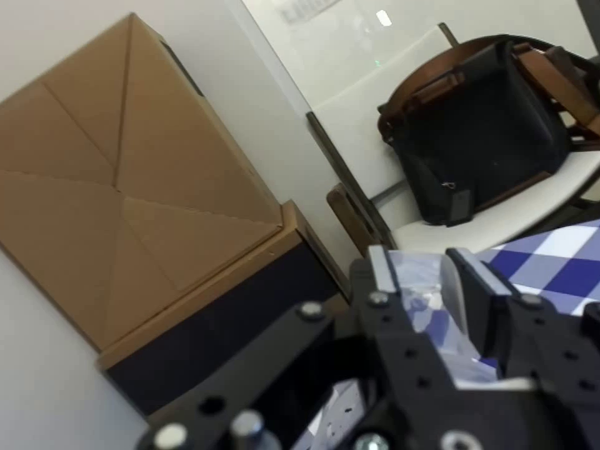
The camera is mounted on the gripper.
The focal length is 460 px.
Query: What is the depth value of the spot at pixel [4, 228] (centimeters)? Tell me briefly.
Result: Roughly 101.0 cm.
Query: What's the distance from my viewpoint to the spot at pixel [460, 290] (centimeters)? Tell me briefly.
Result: Roughly 15.5 cm from the viewpoint.
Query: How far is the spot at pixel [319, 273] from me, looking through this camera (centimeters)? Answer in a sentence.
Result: I'd say 103.4 cm.
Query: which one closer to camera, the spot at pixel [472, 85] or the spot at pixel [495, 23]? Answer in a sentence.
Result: The spot at pixel [472, 85] is closer.
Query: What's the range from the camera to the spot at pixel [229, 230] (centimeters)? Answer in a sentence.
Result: That's 103.9 cm.
